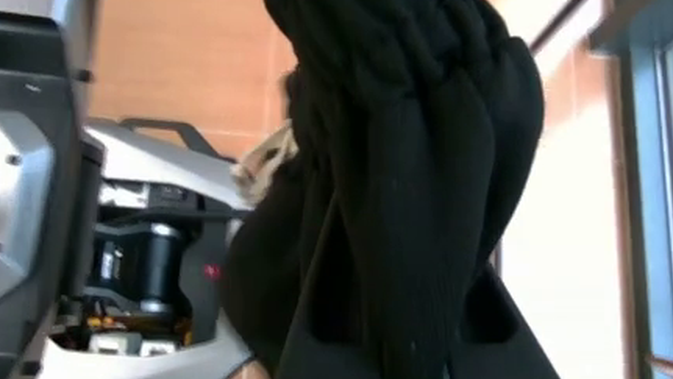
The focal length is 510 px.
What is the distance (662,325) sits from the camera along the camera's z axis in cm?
114.1

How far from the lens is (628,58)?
51.02 inches

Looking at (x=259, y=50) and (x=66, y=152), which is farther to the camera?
(x=259, y=50)

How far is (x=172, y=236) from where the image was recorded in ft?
3.40

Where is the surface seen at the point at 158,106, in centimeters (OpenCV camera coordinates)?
(-45.6, -21.1, 131.3)

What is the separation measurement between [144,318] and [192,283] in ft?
0.40

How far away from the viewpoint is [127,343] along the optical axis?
3.248ft

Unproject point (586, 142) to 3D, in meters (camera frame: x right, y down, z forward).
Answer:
(0.625, -0.117, 1.242)

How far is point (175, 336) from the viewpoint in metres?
1.02

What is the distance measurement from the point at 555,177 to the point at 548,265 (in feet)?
0.72

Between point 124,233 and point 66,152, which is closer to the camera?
point 66,152

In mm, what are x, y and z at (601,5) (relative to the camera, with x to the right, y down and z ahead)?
(716, -497, 1346)

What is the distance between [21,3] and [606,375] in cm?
128.4

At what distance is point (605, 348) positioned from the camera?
1148 mm

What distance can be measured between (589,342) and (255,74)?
1.06 metres

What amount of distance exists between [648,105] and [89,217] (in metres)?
1.30

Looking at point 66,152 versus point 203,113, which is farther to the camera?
point 203,113

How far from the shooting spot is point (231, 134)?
130.3 centimetres

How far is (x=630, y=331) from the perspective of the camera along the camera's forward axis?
1.16 m

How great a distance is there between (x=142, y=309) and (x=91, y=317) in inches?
4.89

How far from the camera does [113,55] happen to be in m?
1.34

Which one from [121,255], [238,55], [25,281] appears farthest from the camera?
[238,55]

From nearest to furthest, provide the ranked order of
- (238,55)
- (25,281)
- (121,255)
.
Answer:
(25,281), (121,255), (238,55)
